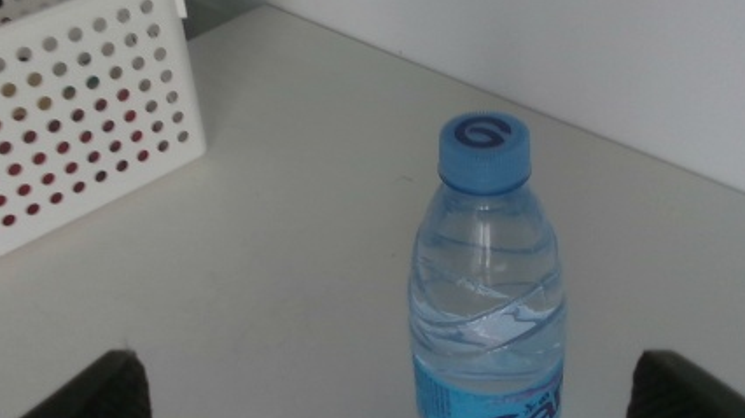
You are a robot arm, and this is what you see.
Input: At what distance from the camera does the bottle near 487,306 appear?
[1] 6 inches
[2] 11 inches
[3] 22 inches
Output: [2] 11 inches
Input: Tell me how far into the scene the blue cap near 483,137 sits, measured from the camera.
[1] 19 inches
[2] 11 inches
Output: [2] 11 inches
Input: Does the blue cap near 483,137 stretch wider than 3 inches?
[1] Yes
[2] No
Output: [2] No
